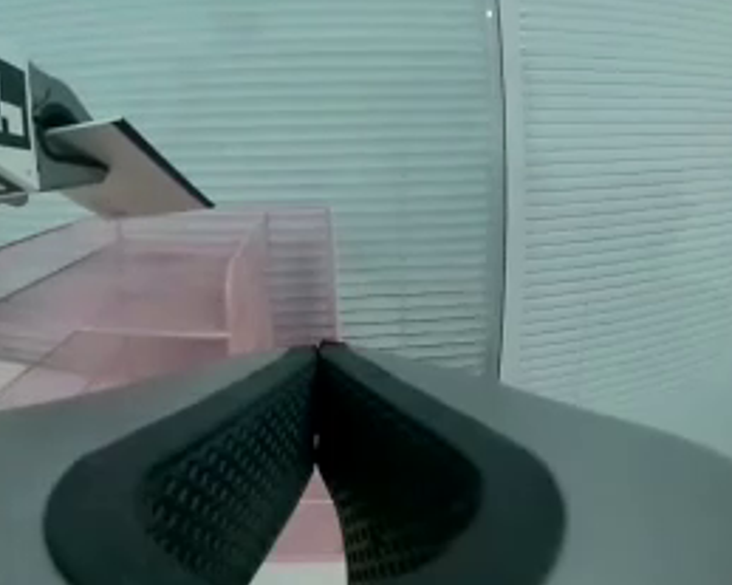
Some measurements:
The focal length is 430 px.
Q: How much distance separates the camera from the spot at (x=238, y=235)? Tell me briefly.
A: Depth: 24.2 in.
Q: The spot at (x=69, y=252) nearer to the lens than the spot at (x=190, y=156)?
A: Yep
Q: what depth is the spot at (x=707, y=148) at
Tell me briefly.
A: 27.3 in from the camera.
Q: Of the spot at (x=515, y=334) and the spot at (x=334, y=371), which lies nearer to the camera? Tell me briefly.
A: Looks like the spot at (x=334, y=371).
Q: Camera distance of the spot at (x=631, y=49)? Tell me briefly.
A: About 23.9 in from the camera.
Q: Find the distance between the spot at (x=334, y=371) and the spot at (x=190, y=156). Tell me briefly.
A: 22.2 in
